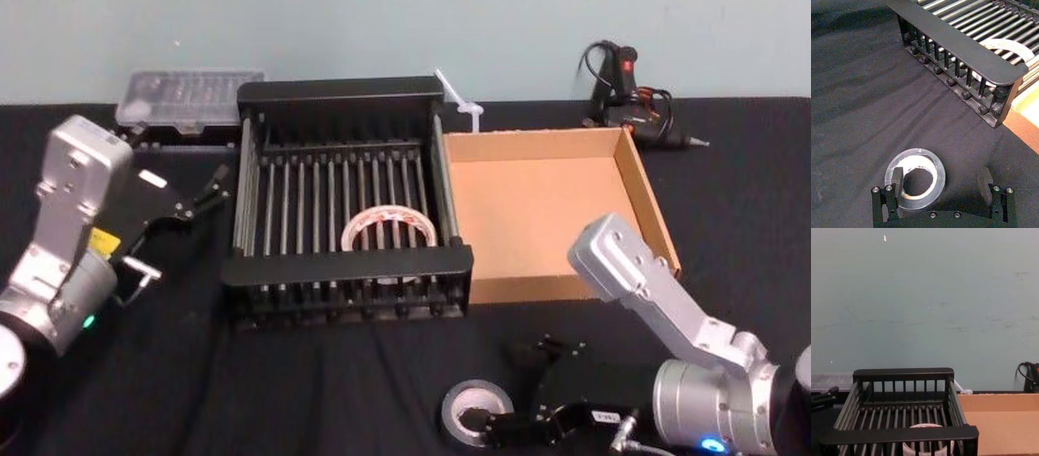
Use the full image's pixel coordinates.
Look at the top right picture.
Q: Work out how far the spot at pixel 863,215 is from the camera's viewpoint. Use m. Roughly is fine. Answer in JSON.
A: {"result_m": 0.19}
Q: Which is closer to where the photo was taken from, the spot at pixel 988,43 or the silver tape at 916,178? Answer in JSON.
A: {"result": "silver tape at 916,178"}
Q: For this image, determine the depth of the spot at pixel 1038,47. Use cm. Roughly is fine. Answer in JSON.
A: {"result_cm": 28}
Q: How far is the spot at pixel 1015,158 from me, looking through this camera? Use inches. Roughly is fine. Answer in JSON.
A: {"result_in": 8}
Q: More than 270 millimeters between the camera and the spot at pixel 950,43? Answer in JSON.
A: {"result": false}
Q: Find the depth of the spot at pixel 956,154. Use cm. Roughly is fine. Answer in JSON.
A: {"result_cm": 21}
